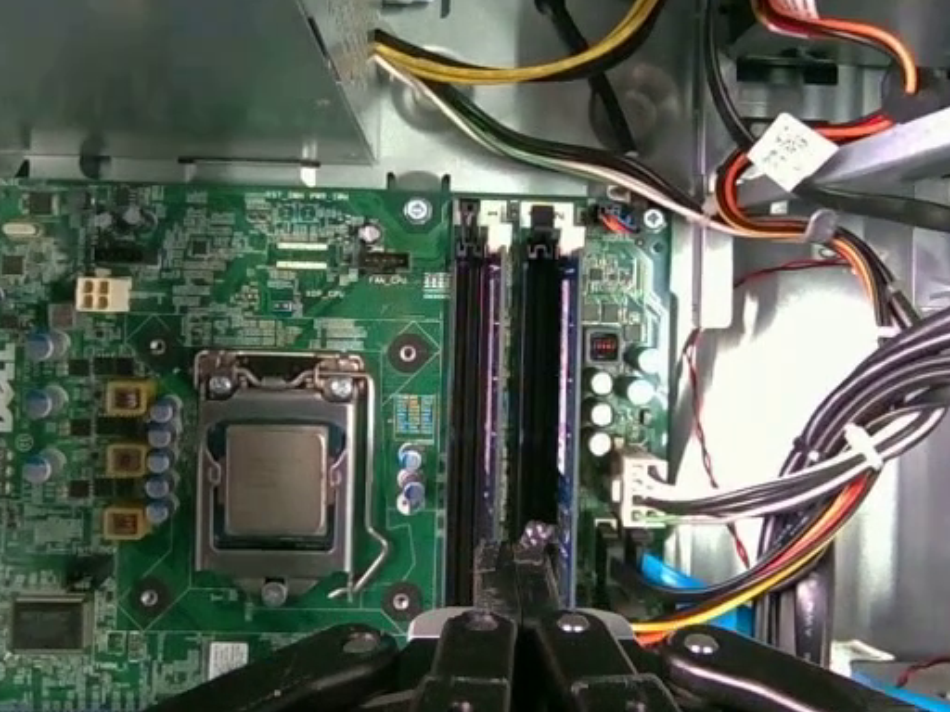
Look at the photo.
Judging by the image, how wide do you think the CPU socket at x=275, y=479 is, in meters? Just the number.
0.046
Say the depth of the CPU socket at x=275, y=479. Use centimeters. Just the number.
21.5
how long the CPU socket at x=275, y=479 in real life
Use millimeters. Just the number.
66
